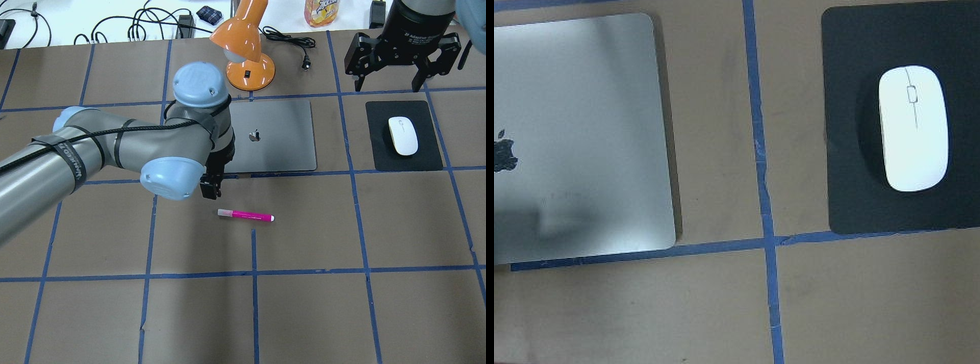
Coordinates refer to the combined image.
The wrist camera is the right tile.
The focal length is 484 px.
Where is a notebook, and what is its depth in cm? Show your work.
Location: (541, 138)
Endpoints: (520, 25), (543, 259)
Size in pixels = sqrt((543 - 520)^2 + (259 - 25)^2) = 235 px
True size ≈ 21.3 cm
Depth = focal length * true size / size in pixels = 484 * 21.3 / 235 = 43.9 cm
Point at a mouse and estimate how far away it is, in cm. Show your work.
Location: (913, 128)
Endpoints: (908, 66), (919, 190)
Size in pixels = sqrt((919 - 908)^2 + (190 - 66)^2) = 124 px
True size ≈ 11.1 cm
Depth = focal length * true size / size in pixels = 484 * 11.1 / 124 = 43.3 cm
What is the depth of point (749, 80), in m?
0.445
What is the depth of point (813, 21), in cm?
43.9
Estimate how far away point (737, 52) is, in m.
0.442
